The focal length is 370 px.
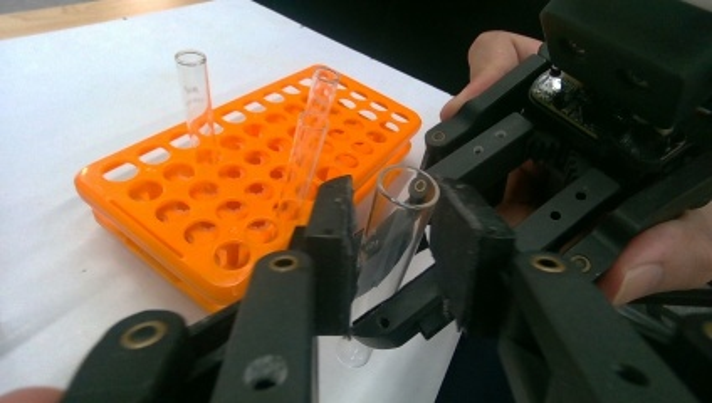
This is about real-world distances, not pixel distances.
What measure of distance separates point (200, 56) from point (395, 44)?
1.004m

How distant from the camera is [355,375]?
0.208m

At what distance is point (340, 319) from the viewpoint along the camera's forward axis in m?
0.079

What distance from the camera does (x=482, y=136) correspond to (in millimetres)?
132

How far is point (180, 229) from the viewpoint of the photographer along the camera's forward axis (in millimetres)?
193

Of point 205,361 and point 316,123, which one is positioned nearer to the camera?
point 205,361

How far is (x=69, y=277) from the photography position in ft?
0.690

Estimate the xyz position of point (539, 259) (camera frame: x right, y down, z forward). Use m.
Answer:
(0.036, 0.011, 0.070)

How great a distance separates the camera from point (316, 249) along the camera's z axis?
0.076 metres

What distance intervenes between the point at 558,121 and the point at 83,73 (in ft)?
1.349

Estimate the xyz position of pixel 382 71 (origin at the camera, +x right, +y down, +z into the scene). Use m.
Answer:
(0.035, -0.175, 0.490)

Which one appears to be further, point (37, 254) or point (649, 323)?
point (37, 254)

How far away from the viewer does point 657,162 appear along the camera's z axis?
0.346 ft

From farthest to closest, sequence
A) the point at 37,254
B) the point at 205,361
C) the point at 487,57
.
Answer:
the point at 37,254 → the point at 487,57 → the point at 205,361

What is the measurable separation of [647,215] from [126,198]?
22.8 cm

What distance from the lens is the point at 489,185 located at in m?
0.143

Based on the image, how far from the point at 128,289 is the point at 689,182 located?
0.855 ft
